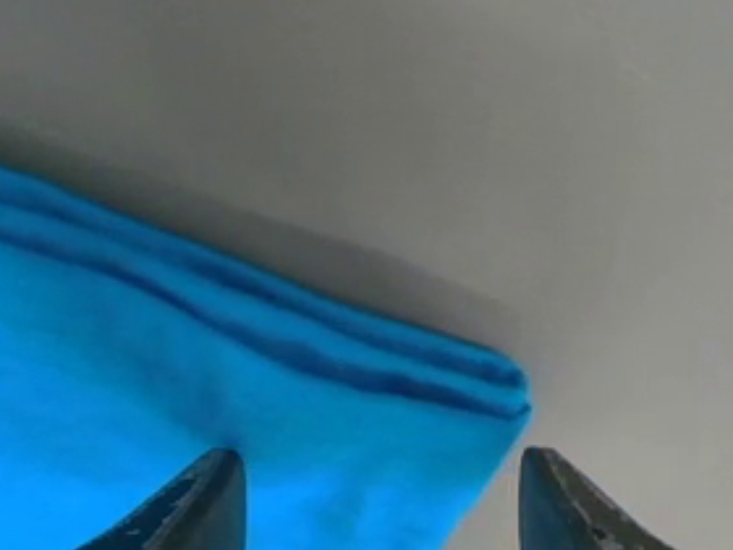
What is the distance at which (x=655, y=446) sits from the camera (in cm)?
16.3

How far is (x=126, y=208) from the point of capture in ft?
0.454

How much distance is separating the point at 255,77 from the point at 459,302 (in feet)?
0.141

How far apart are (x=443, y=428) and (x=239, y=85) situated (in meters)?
0.060

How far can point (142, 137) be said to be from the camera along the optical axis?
13.4 centimetres

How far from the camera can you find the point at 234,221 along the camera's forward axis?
140 mm

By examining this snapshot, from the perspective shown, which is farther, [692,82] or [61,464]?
[61,464]

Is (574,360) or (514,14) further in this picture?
(574,360)

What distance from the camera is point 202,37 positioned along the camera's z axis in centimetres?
12.9

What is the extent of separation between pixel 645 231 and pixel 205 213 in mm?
61

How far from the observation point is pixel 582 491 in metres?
0.124

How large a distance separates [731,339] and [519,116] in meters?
0.050

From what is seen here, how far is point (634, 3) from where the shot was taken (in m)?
0.129

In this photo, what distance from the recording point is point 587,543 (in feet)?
0.340

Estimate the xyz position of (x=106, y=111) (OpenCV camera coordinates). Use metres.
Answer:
(-0.033, -0.021, 0.133)

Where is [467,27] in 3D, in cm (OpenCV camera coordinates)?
(1.3, -3.1, 12.9)

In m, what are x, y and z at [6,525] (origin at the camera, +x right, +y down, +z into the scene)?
(-0.056, 0.039, 0.160)

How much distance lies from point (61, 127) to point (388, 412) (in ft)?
0.202

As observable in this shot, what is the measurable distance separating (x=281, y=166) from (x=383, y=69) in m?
0.019

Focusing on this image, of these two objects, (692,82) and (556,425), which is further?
(556,425)

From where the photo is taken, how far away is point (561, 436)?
16.1cm
